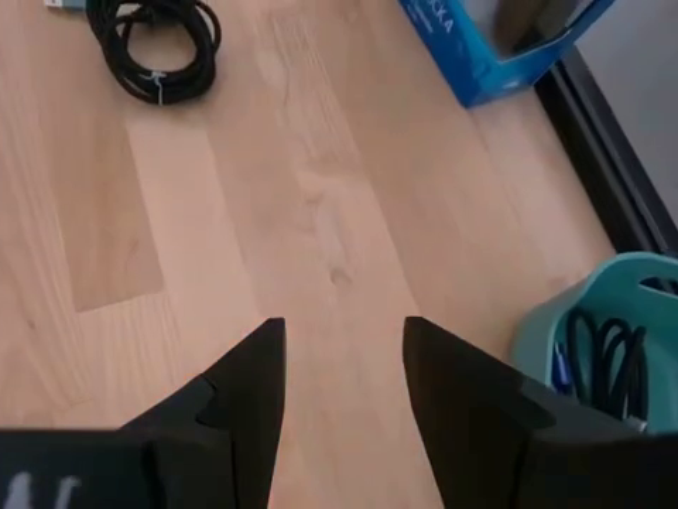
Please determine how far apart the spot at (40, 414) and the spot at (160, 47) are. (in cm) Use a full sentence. A straight line from the spot at (40, 414) to the spot at (160, 47) would be 23.3cm long.
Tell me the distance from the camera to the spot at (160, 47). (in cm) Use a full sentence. Seen from the camera, the spot at (160, 47) lies at a depth of 29.2cm.
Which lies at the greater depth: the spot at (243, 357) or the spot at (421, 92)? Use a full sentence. Of the pair the spot at (243, 357) and the spot at (421, 92), the one farther out is the spot at (421, 92).
